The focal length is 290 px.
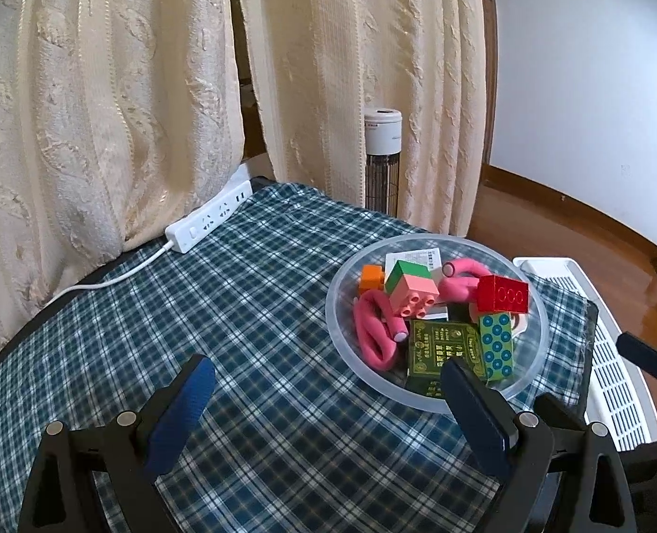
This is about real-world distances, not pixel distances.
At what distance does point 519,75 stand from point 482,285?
7.995 feet

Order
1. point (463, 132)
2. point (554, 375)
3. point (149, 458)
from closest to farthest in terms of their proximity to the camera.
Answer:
point (149, 458)
point (554, 375)
point (463, 132)

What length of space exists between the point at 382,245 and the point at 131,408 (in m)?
0.330

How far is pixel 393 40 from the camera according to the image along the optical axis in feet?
2.074

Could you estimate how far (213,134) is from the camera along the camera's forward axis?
366 millimetres

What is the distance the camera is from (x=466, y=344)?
8.48 inches

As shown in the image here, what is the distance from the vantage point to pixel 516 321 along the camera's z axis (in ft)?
0.799

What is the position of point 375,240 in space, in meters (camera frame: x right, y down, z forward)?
(0.064, -0.036, 0.395)

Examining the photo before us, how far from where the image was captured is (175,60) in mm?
303

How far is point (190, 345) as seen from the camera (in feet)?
0.915

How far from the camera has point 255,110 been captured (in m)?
0.526

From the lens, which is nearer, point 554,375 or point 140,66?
point 554,375

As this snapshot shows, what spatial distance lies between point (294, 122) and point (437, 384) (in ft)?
1.841

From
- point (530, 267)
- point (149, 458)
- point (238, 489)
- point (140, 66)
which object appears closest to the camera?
point (149, 458)

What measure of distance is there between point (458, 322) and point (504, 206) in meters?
2.130

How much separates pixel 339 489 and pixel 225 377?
0.145 m

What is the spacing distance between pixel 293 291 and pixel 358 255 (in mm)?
84

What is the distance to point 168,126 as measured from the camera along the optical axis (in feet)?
1.269

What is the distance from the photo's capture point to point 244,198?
50.8 cm

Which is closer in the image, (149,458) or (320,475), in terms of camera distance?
(149,458)

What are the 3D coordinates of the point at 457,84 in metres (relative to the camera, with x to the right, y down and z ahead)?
(0.513, -0.726, 0.909)

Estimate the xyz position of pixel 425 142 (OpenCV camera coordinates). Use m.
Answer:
(0.363, -0.469, 0.983)
